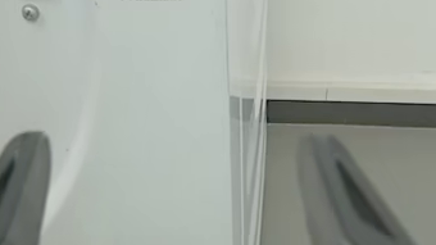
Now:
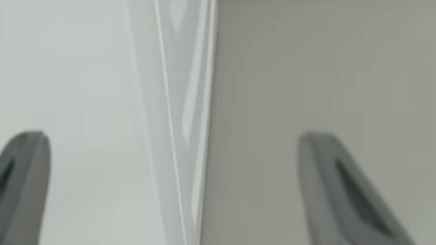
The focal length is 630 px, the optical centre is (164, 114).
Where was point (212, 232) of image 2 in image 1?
out of view
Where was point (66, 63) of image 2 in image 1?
[181, 220]
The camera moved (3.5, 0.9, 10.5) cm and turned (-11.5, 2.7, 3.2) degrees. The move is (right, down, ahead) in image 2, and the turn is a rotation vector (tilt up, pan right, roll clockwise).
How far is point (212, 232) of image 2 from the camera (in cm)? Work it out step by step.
Match in image 1: out of view, so can't triangulate
Depth ≈ 59.9 cm
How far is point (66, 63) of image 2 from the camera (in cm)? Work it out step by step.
Match in image 1: (181, 220)
Lens distortion: small
Without the rotation = (181, 220) rotated by (11.5, -2.7, -3.2) degrees = (153, 92)
Shift in x = 153 − 66 = 87 px
Pixels from centre = 153 − 164 = -11 px
Depth = (focal length × move right − pixels from centre × move ahead) / shift = (630 × 3.5 − (-11) × 10.5) / 87 = (2205 − (-115.5)) / 87 = 2320.5 / 87 = 26.7 cm
